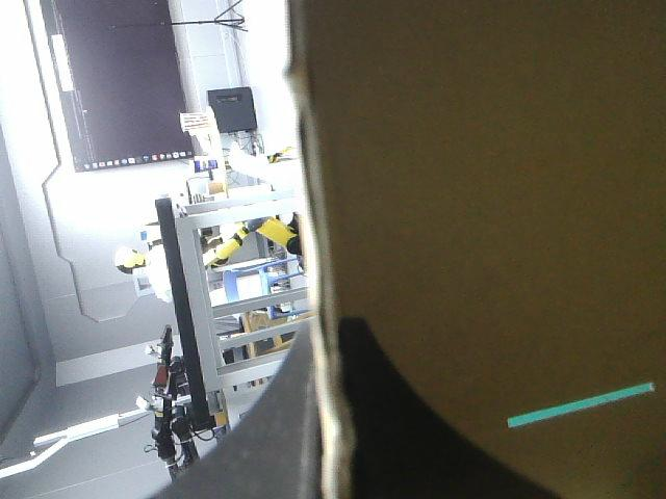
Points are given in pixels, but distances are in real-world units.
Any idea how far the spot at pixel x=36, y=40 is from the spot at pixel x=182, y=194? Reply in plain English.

I'd say 1.85 m.

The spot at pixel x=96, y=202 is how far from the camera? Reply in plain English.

The depth is 4.94 m.

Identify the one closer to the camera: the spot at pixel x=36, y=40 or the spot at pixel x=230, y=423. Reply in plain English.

Should be the spot at pixel x=230, y=423.

